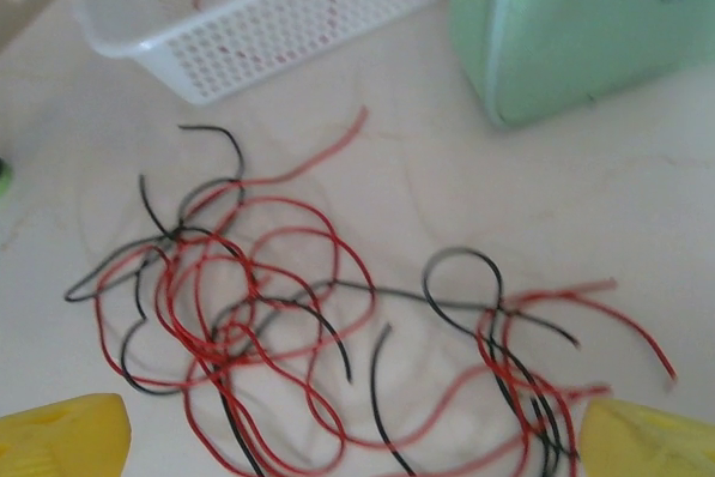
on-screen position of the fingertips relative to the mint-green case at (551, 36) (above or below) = Below.
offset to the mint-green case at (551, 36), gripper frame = Right 11.9 cm, up 6.1 cm and forward 24.4 cm.
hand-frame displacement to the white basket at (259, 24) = Left 7.2 cm, up 6.6 cm and forward 32.5 cm.
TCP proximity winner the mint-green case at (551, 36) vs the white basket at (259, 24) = The mint-green case.
